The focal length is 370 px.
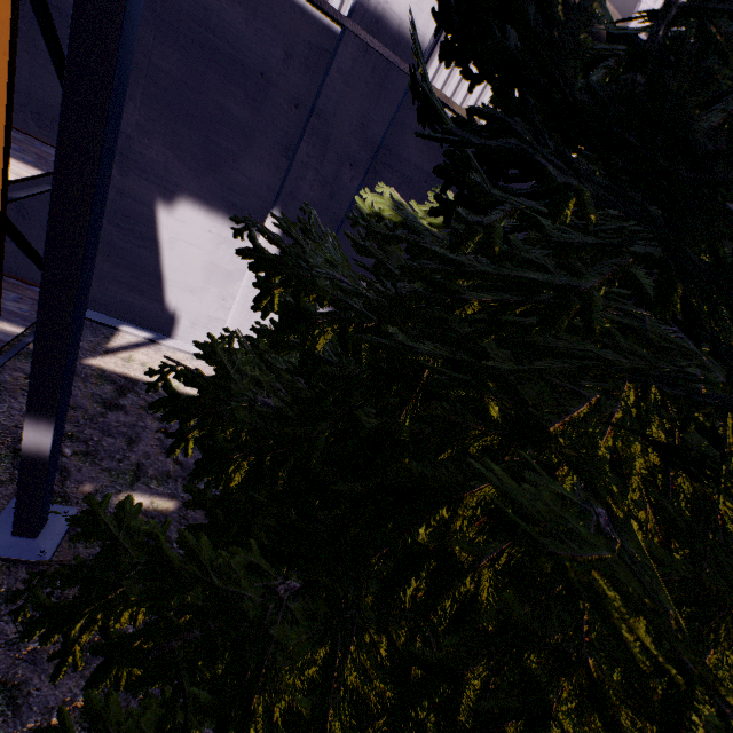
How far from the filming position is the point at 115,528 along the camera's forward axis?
2809mm

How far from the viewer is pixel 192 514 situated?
4148 millimetres

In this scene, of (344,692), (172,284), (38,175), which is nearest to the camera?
(344,692)

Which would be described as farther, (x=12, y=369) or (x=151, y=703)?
(x=12, y=369)

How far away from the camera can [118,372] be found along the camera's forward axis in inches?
204

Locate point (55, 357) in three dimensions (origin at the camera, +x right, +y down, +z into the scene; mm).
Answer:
(-1955, -54, 2305)

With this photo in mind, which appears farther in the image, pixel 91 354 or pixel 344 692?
pixel 91 354

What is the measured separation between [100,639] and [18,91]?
5905 millimetres

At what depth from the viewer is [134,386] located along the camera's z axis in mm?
5145

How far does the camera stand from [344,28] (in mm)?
4215

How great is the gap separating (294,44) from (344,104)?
0.84 metres

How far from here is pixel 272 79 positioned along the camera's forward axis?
14.9 ft

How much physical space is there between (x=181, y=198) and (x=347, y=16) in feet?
9.94

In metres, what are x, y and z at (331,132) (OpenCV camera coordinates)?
(-0.45, -3.03, 4.74)

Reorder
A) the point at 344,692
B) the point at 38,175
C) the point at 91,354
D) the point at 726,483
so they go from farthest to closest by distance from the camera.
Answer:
the point at 91,354, the point at 38,175, the point at 726,483, the point at 344,692

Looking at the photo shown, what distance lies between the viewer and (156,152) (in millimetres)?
4785

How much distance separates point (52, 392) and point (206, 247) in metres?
3.67

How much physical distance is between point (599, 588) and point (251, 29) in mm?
5877

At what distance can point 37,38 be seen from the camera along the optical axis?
13.3 ft

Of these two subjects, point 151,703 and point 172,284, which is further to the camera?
point 172,284

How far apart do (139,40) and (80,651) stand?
19.3ft

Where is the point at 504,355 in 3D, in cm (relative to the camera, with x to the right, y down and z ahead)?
(55, -4, 146)

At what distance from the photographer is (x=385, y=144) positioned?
5.08 metres
